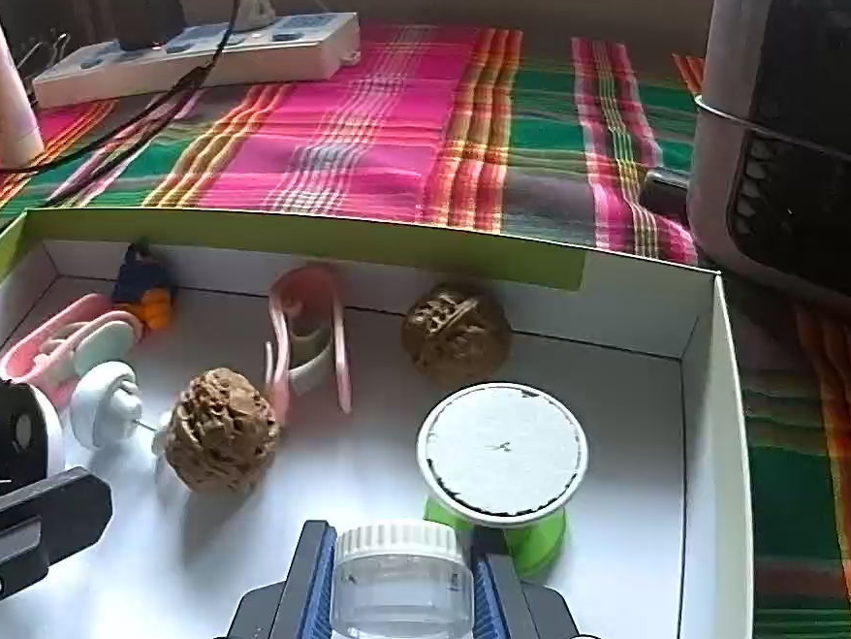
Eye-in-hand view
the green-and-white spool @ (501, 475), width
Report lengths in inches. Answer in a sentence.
The green-and-white spool @ (501, 475) measures 1.3 inches across.
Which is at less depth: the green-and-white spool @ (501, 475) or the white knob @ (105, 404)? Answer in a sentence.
Of the green-and-white spool @ (501, 475) and the white knob @ (105, 404), the one in front from the camera's view is the green-and-white spool.
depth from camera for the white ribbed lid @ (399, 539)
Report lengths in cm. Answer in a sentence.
Looking through the camera, the white ribbed lid @ (399, 539) is about 10.4 centimetres away.
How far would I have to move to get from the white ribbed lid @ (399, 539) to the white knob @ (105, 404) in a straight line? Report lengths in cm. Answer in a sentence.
The actual distance between the white ribbed lid @ (399, 539) and the white knob @ (105, 404) is close to 9.0 centimetres.
